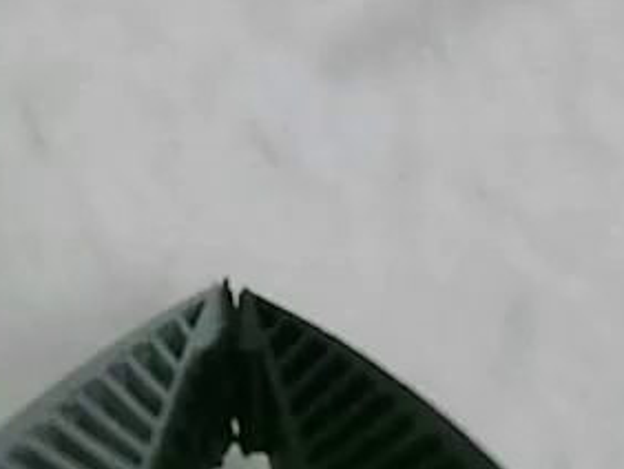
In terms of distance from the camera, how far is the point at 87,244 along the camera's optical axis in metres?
0.152

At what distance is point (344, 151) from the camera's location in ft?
0.470

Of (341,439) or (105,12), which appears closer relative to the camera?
(341,439)

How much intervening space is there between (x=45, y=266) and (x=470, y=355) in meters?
0.065

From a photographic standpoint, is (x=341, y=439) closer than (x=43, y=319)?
Yes

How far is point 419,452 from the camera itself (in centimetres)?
10.1

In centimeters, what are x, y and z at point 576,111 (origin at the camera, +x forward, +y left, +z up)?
(13.6, -3.6, 1.7)

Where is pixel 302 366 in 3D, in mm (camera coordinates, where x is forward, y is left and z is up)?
(117, 1, -15)

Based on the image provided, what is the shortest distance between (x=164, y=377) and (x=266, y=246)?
0.036 m

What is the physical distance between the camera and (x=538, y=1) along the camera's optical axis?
0.453 feet

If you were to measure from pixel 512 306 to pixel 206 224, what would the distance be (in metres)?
0.045

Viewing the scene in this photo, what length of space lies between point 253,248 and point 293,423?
0.044 metres

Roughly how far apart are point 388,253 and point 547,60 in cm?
3.5

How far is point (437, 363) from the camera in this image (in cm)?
13.9

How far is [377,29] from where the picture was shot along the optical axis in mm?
143

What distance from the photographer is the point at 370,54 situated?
14.3 centimetres

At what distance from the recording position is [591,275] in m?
0.135

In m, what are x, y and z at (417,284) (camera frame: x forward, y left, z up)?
(0.140, -0.015, -0.007)

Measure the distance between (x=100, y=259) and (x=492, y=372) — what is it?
2.35 inches

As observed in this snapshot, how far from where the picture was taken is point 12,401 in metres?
0.154

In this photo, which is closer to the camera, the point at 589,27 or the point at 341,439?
the point at 341,439
